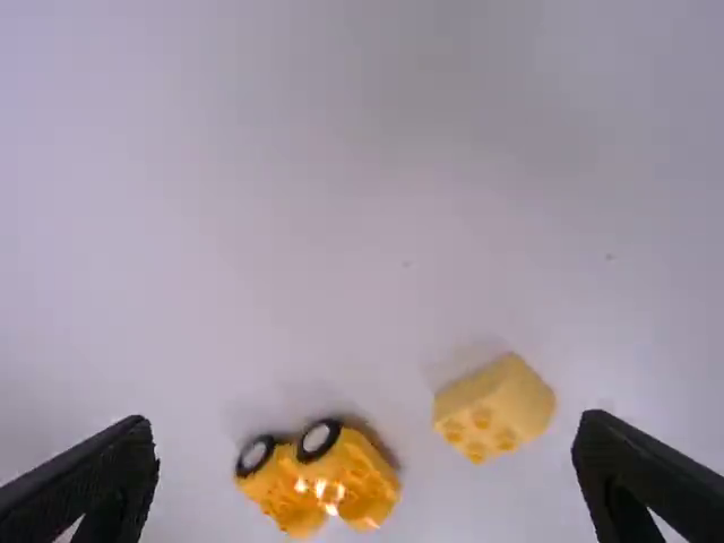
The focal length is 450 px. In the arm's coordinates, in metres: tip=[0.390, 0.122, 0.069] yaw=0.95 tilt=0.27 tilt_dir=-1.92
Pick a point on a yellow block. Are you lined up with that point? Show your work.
Yellow block: pixel (494, 408)
Going straight down, the gripper lands at: (432, 238)
Offset right in the image ≈ 0.034 m
Offset up in the image ≈ -0.070 m
Image right, in the arm's axes = (cos(yaw), sin(yaw)) = (cos(0.95), sin(0.95)) = (0.582, 0.813)
Image up, in the arm's axes = (-sin(yaw), cos(yaw)) = (-0.813, 0.582)
Move = offset right * image right + offset up * image up = 0.034 * (0.582, 0.813) + (-0.070) * (-0.813, 0.582) = (0.077, -0.013) m
Goal = tip + move = (0.390, 0.122) + (0.077, -0.013) = (0.467, 0.109) m
Length of the move = sqrt(0.077^2 + (-0.013)^2) = 0.078 m
Lined up (within 0.02 m)? 0.078 >= 0.02, so no
